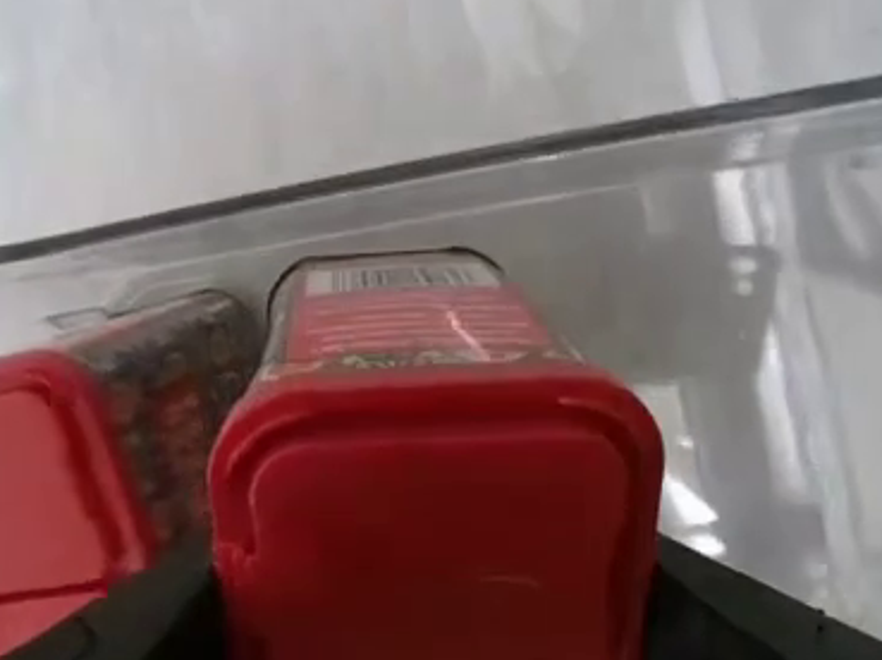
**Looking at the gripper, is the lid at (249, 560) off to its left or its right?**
Left.

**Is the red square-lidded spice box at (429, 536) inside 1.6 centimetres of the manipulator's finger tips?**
Nope.

